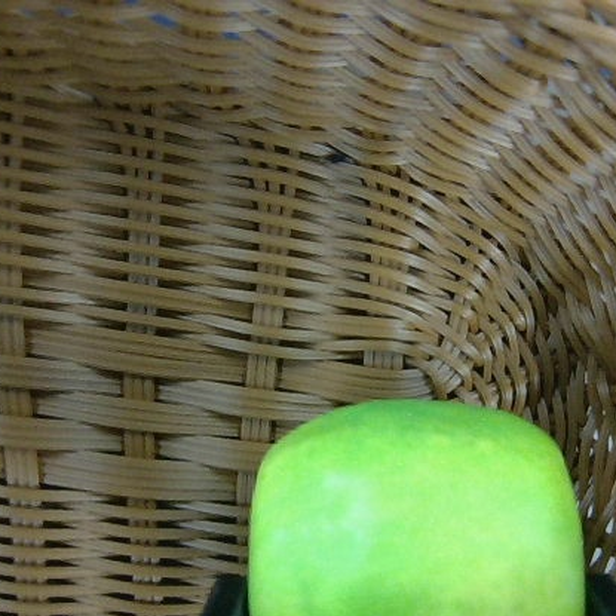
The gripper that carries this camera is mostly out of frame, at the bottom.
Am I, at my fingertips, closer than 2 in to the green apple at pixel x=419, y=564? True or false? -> true
